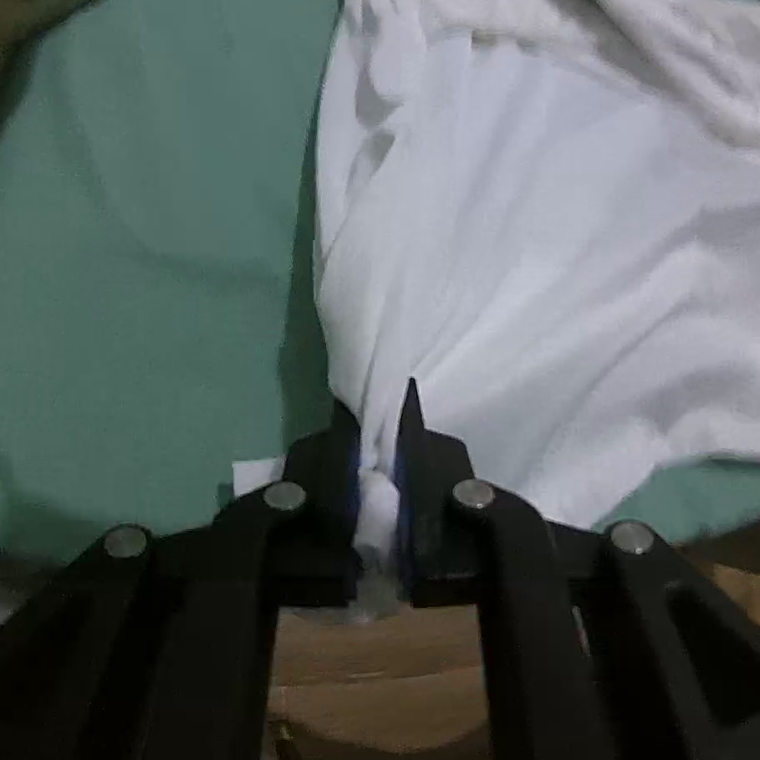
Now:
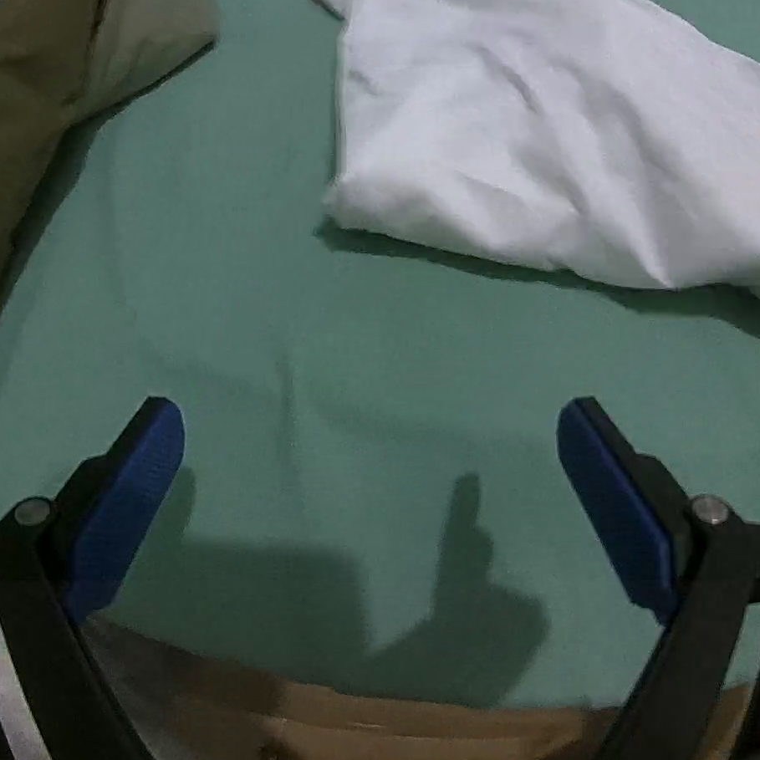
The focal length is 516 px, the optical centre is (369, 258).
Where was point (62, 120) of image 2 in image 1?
[19, 17]
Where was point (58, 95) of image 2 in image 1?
out of view
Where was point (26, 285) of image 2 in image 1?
out of view
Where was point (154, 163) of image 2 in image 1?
[106, 69]
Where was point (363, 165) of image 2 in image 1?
moved
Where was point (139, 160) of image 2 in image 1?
[89, 68]
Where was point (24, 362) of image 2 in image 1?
out of view
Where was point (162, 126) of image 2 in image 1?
[109, 36]
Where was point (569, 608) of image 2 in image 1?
hidden
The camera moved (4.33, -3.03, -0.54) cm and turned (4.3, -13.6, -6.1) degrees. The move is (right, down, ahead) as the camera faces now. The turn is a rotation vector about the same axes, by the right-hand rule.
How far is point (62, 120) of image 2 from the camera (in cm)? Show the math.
Same point in image 1: (19, 17)
Lens distortion: too large to triangulate
Estimated depth: about 17.4 cm
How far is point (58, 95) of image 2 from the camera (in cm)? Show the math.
Same point in image 1: out of view, so can't triangulate
Estimated depth: about 16.6 cm
